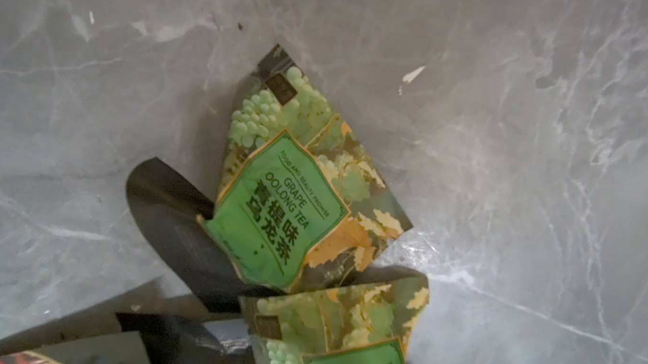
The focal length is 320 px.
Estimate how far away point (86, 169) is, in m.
0.11
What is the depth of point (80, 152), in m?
0.11
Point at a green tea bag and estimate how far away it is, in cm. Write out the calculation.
Location: (308, 216)
Opposite edges: (230, 126), (354, 271)
Apparent span = sqrt((354 - 230)**2 + (271 - 126)**2) = 191 px
Physical span ~ 6.3 cm
Depth = focal length * physical span / apparent span = 320 * 6.3 / 191 = 10.6 cm
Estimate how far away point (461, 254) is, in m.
0.13
